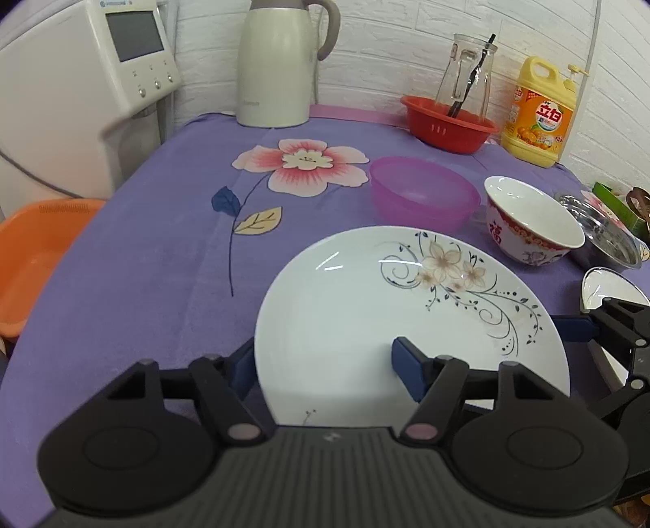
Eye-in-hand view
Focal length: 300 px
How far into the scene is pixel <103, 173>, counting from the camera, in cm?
~36.1 centimeters
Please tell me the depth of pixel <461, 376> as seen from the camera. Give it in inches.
~3.3 inches
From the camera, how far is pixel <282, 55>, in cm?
~36.7 centimeters
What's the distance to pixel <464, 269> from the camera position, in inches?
~7.5 inches
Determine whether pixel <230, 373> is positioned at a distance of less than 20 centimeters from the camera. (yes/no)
yes
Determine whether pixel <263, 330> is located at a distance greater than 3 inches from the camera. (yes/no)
yes
